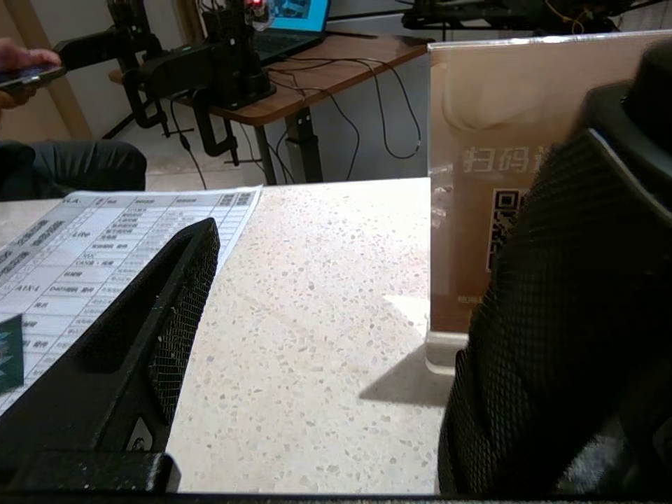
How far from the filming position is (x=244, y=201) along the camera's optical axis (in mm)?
426

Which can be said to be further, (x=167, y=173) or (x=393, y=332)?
(x=167, y=173)

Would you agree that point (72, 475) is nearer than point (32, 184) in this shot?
Yes

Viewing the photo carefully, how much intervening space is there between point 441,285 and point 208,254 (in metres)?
0.16

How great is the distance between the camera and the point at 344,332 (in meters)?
0.28

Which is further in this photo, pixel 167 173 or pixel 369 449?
pixel 167 173

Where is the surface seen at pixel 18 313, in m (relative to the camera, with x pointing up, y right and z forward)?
(-0.043, -0.219, 0.319)

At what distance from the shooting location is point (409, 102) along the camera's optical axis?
147.6 cm

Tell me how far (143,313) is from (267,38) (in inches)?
46.83

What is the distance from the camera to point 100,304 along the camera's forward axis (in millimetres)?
320

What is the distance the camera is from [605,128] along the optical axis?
5.1cm

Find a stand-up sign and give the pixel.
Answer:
(490, 176)

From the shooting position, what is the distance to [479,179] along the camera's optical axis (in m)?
0.21

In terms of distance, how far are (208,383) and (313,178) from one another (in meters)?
1.10

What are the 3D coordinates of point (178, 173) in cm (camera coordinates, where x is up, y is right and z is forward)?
(38.5, -77.4, 227.6)

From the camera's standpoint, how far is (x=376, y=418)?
0.23m

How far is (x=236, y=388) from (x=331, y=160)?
4.644ft

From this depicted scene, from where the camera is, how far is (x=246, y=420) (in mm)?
234
